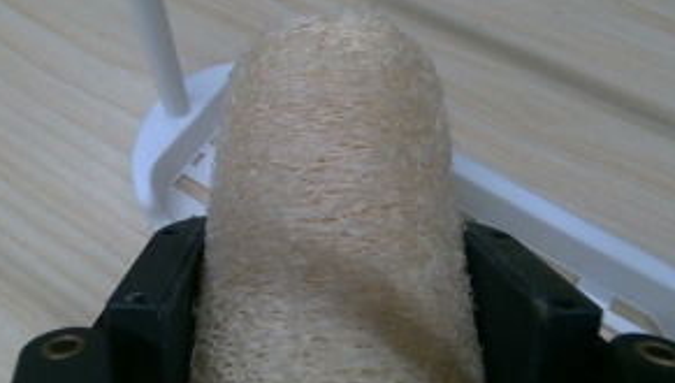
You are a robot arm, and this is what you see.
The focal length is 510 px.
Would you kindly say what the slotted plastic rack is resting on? The rack is resting on a surface with a wood-grain look.
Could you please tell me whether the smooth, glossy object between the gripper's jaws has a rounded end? Its far end is rounded, but the object is rough and fibrous rather than smooth and glossy.
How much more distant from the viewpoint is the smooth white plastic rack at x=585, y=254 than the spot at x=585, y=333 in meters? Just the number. 0.075
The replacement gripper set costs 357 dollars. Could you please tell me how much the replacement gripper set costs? The replacement gripper set costs 357 dollars.
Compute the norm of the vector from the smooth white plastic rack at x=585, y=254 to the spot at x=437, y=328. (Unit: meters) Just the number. 0.090
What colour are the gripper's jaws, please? The gripper's jaws are black.
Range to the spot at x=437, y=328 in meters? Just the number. 0.071
